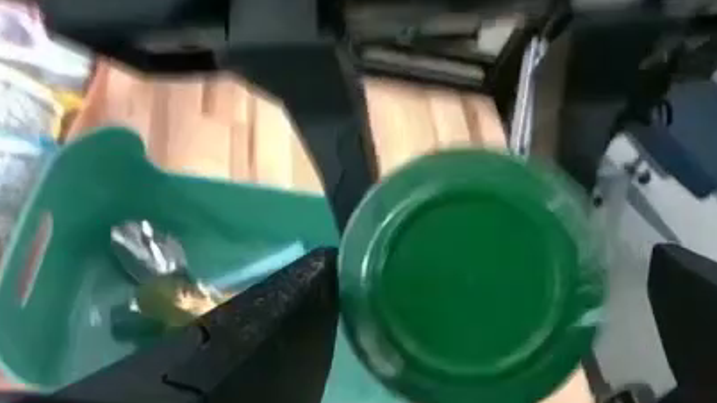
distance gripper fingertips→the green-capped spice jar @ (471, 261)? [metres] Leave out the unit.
0.021

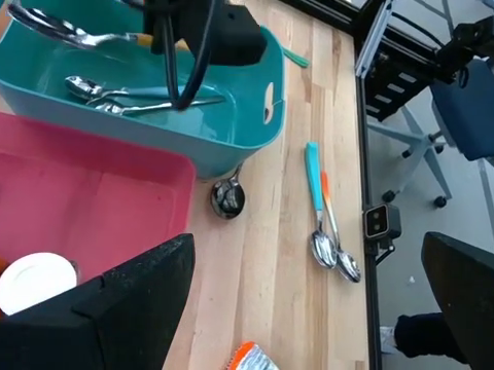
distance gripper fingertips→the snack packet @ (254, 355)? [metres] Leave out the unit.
0.284

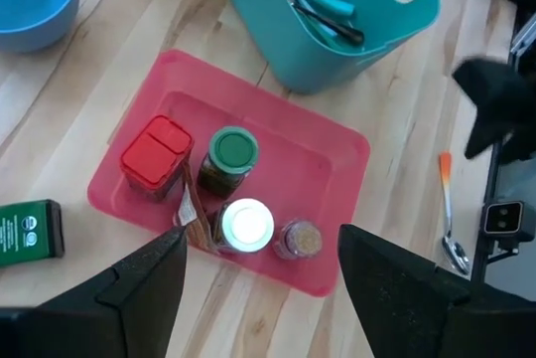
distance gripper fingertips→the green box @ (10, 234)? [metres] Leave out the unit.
0.293

